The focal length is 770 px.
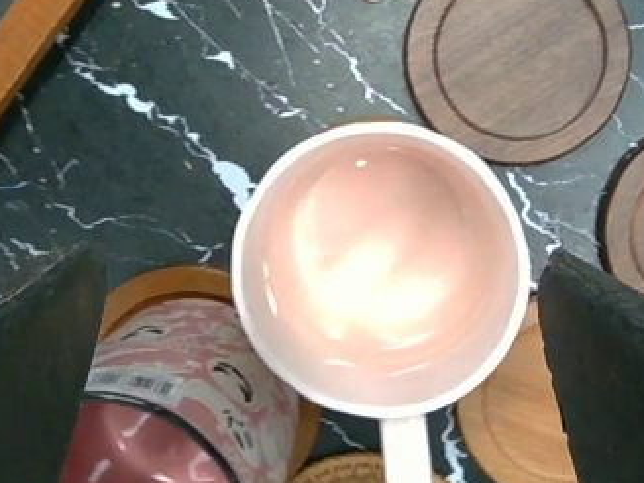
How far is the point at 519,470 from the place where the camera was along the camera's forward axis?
1.071 ft

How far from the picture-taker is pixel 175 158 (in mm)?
324

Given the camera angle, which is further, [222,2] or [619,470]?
[222,2]

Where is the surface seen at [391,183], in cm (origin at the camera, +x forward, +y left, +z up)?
(31.3, -2.8, 2.4)

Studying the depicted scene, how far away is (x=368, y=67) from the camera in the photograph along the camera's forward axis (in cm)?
31.2

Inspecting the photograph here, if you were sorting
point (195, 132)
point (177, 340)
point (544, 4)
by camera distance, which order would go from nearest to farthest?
point (177, 340) → point (544, 4) → point (195, 132)

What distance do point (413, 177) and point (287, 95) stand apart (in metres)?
0.062

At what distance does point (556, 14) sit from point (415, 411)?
16.7 centimetres

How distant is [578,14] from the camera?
0.297 meters

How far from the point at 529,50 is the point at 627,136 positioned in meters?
0.054

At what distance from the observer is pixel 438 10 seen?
0.983ft

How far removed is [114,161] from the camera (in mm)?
326

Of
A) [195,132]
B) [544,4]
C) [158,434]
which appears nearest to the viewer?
[158,434]

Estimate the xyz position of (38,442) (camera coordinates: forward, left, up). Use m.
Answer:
(0.119, 0.043, -0.030)

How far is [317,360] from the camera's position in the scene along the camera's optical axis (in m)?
0.249

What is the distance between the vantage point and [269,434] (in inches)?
9.91

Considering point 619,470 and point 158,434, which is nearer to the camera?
point 619,470

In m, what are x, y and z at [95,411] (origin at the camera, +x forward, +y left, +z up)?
(0.218, 0.063, -0.046)

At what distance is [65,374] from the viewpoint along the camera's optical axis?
129 mm

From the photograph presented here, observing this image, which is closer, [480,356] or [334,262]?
[480,356]

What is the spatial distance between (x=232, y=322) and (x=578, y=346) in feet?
0.627

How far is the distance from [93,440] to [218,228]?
0.127 m

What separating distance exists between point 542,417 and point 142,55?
0.223m
